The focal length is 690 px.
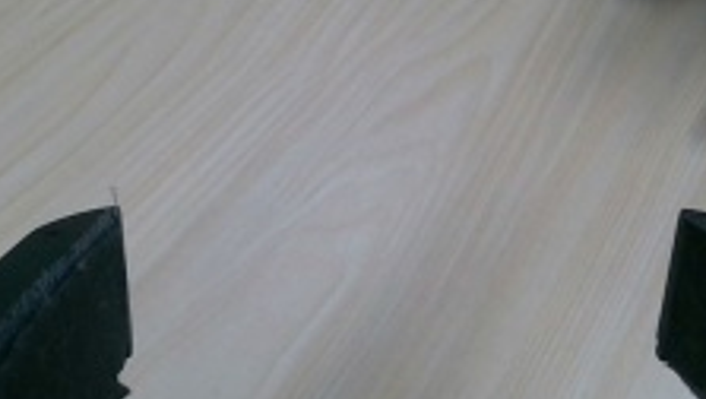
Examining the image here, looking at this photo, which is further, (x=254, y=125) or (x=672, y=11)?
(x=672, y=11)

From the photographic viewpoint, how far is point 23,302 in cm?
7.0

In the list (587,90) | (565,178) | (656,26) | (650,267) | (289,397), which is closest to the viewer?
(289,397)

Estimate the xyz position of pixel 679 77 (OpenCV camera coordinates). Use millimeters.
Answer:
(147, -55, 313)

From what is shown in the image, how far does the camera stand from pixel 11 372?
0.065m

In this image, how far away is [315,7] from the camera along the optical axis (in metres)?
0.328

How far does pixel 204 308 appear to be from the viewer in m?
0.244

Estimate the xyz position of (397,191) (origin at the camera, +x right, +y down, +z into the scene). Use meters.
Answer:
(0.017, -0.003, 0.274)

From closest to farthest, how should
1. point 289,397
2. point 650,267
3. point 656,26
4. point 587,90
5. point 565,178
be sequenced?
point 289,397 → point 650,267 → point 565,178 → point 587,90 → point 656,26

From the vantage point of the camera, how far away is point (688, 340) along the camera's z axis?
9.1 centimetres

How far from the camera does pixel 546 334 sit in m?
0.244

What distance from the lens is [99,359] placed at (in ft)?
0.278

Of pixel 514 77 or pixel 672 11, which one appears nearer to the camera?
pixel 514 77

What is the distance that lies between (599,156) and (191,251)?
17.0cm

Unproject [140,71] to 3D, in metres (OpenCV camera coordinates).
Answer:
(-0.094, -0.057, 0.302)

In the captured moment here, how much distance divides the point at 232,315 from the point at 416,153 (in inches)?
3.93

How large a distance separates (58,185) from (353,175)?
117 millimetres

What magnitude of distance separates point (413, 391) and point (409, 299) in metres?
0.034

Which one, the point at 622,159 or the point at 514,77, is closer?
the point at 622,159

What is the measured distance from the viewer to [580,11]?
1.095 ft

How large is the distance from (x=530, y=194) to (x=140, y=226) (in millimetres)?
153

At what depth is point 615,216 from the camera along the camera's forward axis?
272 mm

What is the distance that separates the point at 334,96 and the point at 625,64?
0.134 meters
